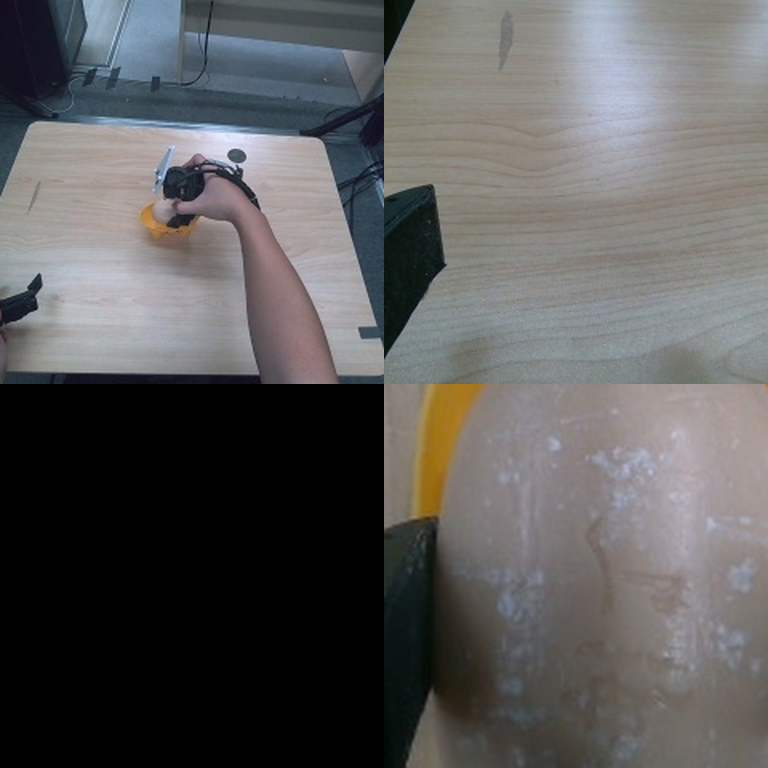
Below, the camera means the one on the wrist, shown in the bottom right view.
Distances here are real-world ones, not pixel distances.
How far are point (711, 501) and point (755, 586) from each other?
0.01 metres

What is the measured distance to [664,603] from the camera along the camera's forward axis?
0.223ft

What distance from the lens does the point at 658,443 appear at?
0.07m

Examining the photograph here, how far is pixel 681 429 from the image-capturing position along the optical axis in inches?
2.77

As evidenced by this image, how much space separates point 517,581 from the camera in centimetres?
7.1

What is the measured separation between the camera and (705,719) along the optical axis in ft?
0.23

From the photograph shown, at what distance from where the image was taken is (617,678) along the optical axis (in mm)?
68

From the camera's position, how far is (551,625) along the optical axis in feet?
0.23

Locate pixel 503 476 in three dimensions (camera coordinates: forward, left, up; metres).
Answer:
(0.073, 0.009, 0.012)

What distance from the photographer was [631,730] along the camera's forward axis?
0.07 metres

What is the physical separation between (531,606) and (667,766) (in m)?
0.02

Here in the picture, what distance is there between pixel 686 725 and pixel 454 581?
34 mm

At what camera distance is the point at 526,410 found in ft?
0.24

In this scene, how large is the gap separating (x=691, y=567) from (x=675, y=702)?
15mm

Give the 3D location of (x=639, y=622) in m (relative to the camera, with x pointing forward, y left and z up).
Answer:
(0.068, -0.007, -0.005)

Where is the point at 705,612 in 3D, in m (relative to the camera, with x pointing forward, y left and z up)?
(0.069, -0.015, -0.004)
